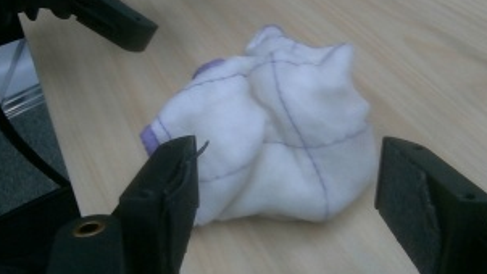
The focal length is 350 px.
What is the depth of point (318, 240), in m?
0.175
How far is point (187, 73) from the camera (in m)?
0.249
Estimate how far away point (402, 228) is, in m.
0.090
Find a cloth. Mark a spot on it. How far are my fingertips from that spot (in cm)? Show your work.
Where the fingertips would meet: pixel (283, 164), depth ≈ 11.2 cm
Cloth: pixel (270, 102), depth ≈ 16.1 cm
Ahead = object depth - fingertip depth = 16.1 - 11.2 = 4.9 cm
Right of the fingertips ≈ -0.2 cm
Down from the fingertips ≈ -2.5 cm
Total distance = √(ahead² + right² + down²) = √(4.9² + (-0.2)² + (-2.5)²) = 5.5 cm
